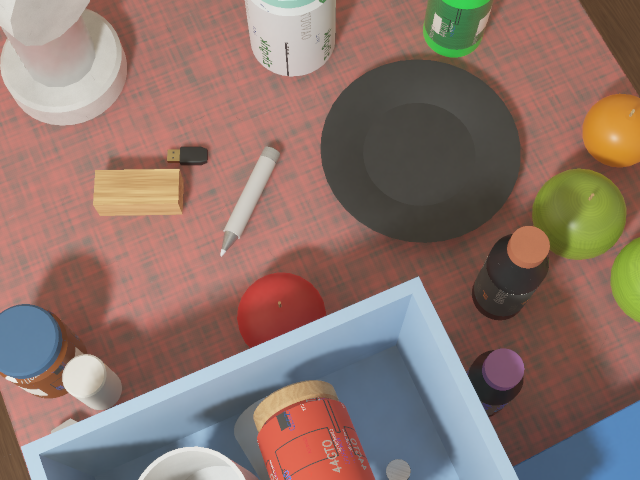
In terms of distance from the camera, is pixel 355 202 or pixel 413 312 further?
pixel 355 202

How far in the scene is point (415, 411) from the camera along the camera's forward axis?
826 mm

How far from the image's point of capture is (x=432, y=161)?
90.1 cm

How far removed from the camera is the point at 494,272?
0.77 meters

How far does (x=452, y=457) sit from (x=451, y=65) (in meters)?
0.37

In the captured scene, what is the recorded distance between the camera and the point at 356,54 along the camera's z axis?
0.94 m

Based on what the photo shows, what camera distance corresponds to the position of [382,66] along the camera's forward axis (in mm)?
920

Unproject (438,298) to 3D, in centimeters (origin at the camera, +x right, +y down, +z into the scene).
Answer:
(10.6, 5.2, 86.2)

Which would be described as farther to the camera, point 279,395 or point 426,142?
point 426,142

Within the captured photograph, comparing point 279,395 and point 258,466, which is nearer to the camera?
point 279,395

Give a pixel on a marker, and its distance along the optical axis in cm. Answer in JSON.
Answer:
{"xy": [249, 197], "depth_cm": 87.7}

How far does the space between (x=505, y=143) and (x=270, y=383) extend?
323 mm

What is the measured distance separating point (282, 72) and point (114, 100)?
6.43 inches

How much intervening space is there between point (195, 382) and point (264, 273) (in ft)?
0.71

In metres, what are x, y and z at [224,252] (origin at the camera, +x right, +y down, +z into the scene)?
(-0.086, 0.011, 0.867)

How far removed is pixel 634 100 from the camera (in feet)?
2.82

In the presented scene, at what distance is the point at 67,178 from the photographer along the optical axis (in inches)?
35.48

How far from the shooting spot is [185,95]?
3.047 ft
